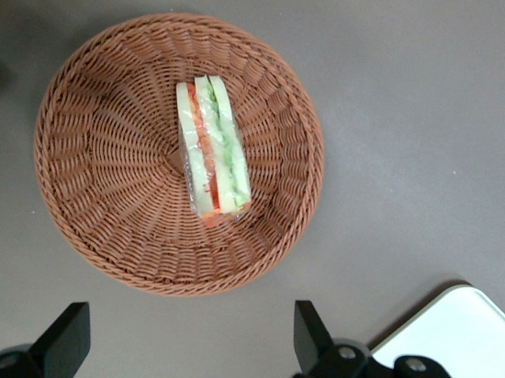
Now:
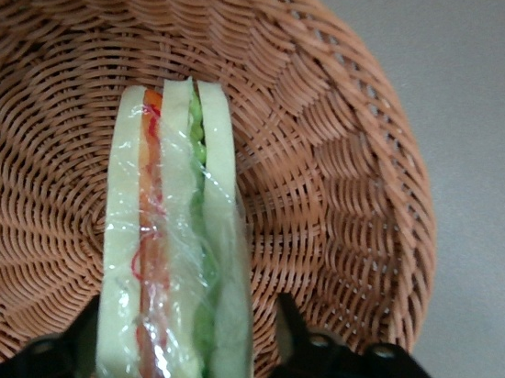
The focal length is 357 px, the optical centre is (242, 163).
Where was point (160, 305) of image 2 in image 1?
[211, 156]
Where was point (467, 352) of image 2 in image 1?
[367, 200]
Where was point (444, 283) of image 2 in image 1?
[347, 164]
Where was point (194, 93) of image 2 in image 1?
[208, 81]
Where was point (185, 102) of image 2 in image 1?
[205, 85]
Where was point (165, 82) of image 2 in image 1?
[195, 78]
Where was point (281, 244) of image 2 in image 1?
[259, 151]
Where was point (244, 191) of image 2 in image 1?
[237, 125]
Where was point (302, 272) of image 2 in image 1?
[272, 166]
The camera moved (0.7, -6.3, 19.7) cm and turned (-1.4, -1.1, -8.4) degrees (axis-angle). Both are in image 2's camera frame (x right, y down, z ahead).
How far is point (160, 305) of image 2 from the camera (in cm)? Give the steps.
In image 1: (211, 156)
Lens distortion: small
With the camera's turn undone = (211, 156) rotated by (1.4, 1.1, 8.4) degrees = (220, 143)
Parallax in y = 143 - 305 = -162 px
Pixels from centre = 143 - 163 = -20 px
Depth = (focal length × move down - pixels from centre × move ahead) / parallax = (357 × (-6.3) - (-20) × 19.7) / (-162) = (-2249.1 - (-394)) / (-162) = -1855.1 / (-162) = 11.5 cm
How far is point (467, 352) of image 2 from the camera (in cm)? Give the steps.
In image 1: (367, 200)
Lens distortion: small
With the camera's turn undone = (367, 200) rotated by (1.4, 1.1, 8.4) degrees = (368, 210)
Parallax in y = 210 - 352 = -142 px
Pixels from centre = 210 - 163 = 47 px
Depth = (focal length × move down - pixels from centre × move ahead) / parallax = (357 × (-6.3) - 47 × 19.7) / (-142) = (-2249.1 - 925.9) / (-142) = -3175 / (-142) = 22.4 cm
